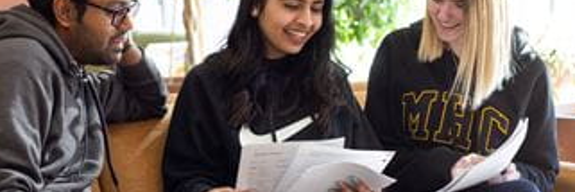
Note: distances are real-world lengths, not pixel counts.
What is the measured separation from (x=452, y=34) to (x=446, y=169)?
324mm

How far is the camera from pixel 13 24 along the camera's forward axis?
2.61 meters

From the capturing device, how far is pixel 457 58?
324cm

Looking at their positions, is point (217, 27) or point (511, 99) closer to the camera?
point (511, 99)

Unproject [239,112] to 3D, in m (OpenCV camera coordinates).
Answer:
(-0.10, 0.03, 2.93)

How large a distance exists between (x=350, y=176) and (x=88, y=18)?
0.58 m

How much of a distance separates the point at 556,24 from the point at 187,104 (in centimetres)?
300

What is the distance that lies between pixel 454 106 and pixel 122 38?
815mm

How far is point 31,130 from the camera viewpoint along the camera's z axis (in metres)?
2.47

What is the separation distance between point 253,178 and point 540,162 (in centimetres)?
76

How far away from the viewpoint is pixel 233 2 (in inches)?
256

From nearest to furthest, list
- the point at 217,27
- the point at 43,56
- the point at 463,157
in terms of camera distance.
1. the point at 43,56
2. the point at 463,157
3. the point at 217,27

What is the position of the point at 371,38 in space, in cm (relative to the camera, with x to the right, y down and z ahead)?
(31, -21, 530)

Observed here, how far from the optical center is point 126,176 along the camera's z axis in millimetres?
2973

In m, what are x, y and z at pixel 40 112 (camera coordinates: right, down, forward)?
(-0.43, 0.03, 2.53)

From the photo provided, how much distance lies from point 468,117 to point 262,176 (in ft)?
2.08

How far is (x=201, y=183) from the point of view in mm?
2885

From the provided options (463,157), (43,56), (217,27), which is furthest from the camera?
(217,27)

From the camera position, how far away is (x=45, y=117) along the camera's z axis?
2.54 metres

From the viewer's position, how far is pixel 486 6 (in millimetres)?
3161

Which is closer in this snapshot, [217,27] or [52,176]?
[52,176]

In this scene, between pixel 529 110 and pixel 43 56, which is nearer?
pixel 43 56

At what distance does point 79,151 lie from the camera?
2729mm
